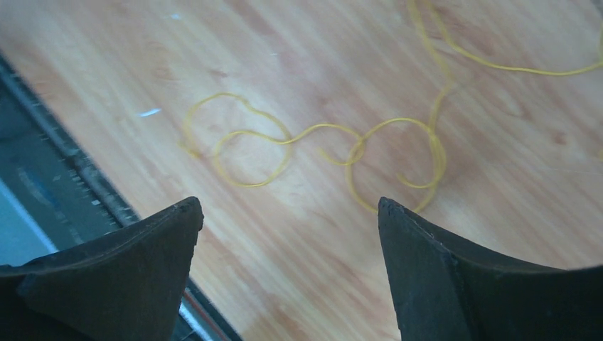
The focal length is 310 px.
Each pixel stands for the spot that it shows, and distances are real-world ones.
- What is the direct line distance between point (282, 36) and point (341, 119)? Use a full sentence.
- Point (282, 36) and point (341, 119) are 9.2 cm apart.
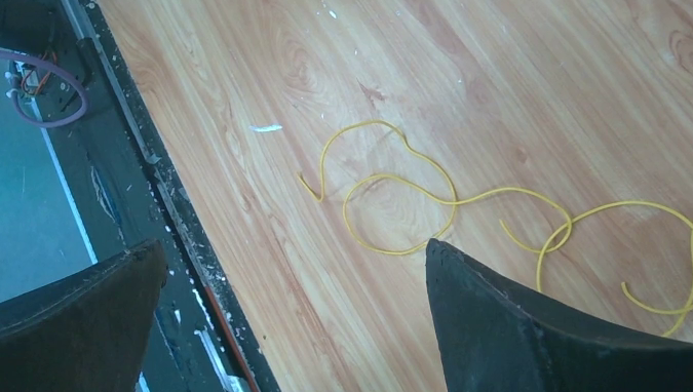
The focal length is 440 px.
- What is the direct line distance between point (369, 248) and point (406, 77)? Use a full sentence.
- Point (369, 248) and point (406, 77) are 12.8 cm apart.
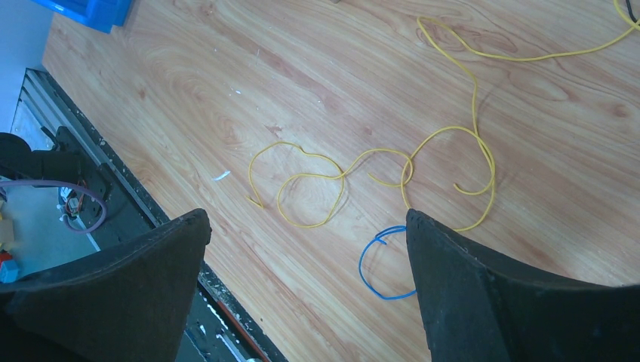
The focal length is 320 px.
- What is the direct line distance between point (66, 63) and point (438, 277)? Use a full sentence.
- Point (66, 63) and point (438, 277) are 76.4 cm apart.
